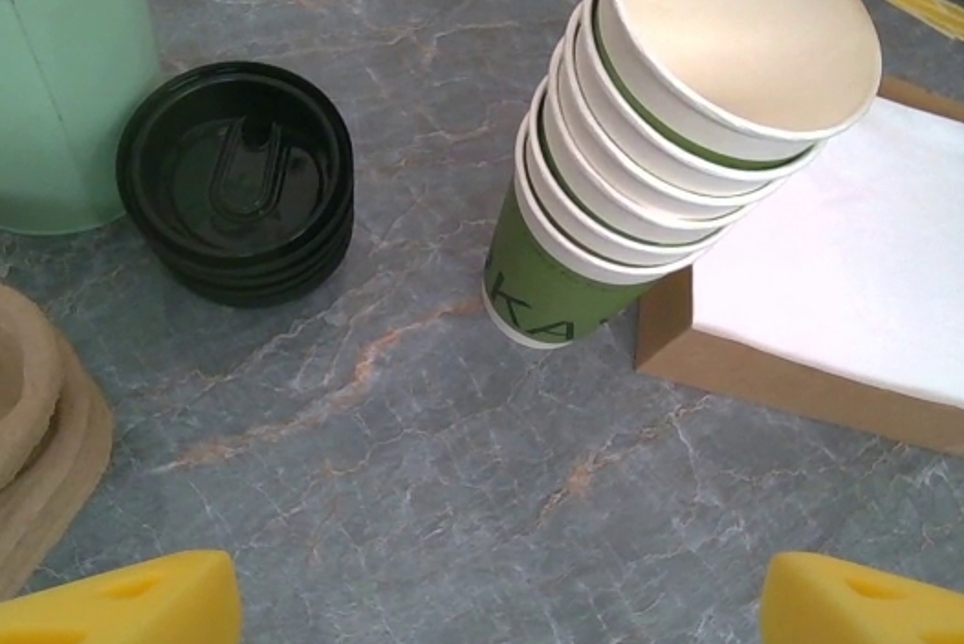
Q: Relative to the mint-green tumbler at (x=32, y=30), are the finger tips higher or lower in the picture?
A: lower
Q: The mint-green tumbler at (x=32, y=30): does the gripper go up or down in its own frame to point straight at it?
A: up
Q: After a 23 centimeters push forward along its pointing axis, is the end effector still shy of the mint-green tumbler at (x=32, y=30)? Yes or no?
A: no
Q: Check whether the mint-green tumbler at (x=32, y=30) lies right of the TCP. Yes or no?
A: no
